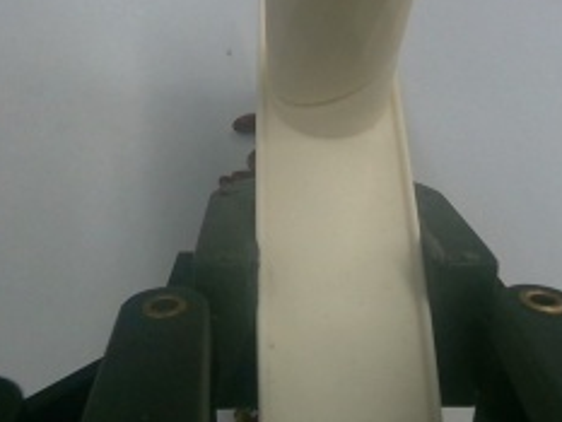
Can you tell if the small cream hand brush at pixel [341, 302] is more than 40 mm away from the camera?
Yes.
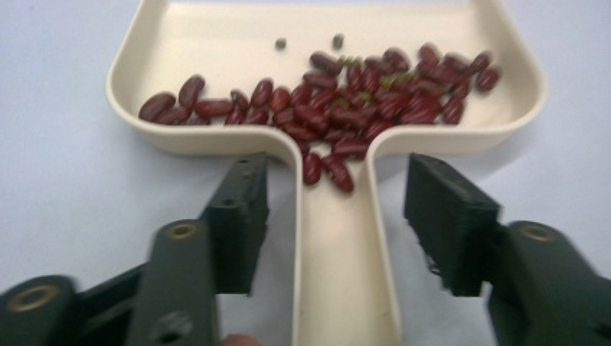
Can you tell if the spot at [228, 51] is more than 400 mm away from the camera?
No.
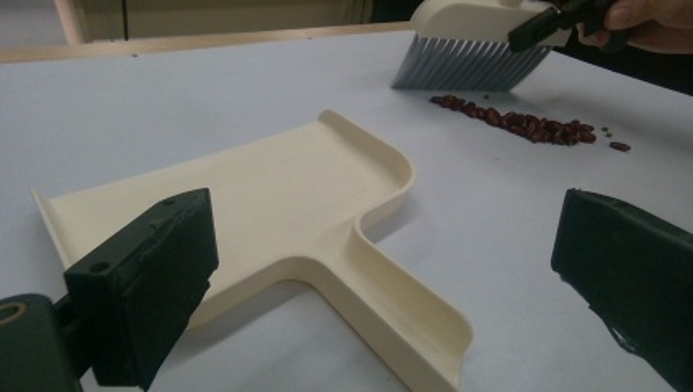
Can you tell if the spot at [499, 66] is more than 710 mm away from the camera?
No.
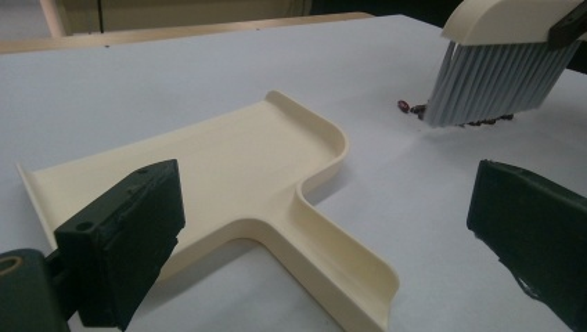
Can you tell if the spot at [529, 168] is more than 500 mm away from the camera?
No.
